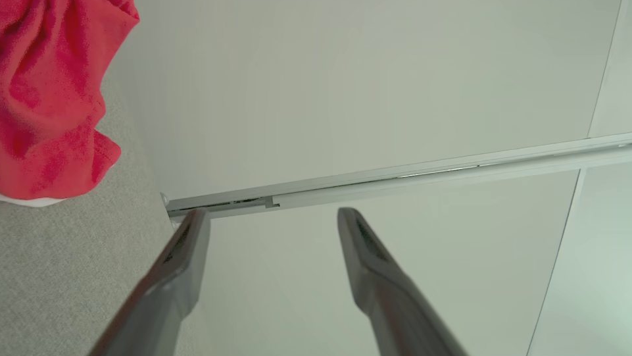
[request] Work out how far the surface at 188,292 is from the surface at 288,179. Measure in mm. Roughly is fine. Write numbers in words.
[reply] six hundred seventy-four millimetres
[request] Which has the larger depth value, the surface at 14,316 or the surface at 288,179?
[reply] the surface at 288,179
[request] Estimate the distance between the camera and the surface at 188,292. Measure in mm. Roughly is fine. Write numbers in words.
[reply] seventy-seven millimetres
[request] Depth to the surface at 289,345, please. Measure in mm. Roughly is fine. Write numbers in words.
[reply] nine hundred fifty-five millimetres
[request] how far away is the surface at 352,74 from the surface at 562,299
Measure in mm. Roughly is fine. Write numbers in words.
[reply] nine hundred eighty-nine millimetres
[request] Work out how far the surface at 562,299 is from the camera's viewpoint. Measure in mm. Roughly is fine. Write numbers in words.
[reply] one thousand fifty-three millimetres
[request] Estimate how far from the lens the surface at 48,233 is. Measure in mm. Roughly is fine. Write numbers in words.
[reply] one hundred eighty millimetres
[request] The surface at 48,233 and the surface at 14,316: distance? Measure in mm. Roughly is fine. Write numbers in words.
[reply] fifty-three millimetres
